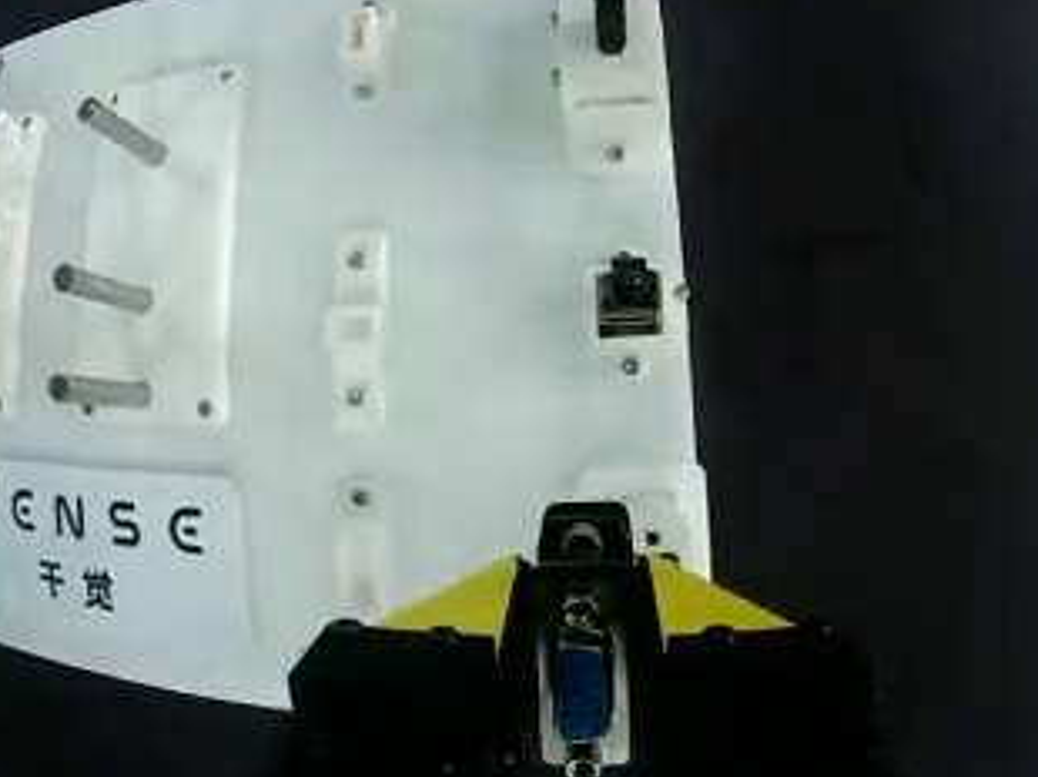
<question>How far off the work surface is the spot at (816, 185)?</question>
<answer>It's 0.000 m up.</answer>
